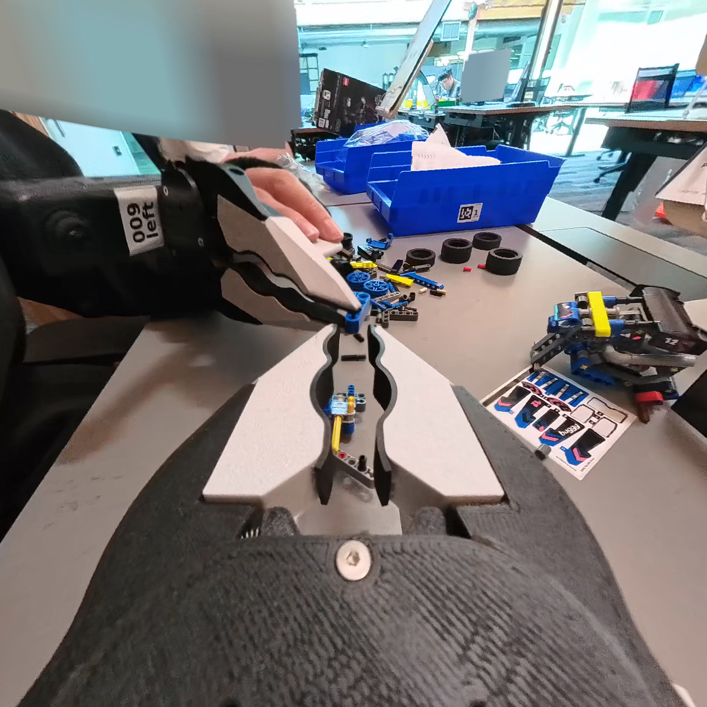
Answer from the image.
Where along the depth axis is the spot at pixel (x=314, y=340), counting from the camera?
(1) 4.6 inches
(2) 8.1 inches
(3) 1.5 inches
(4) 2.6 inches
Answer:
(1)
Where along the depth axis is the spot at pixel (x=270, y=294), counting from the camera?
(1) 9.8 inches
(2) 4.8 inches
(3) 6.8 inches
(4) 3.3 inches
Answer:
(3)
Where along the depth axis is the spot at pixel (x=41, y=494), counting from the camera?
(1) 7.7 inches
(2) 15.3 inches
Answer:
(1)
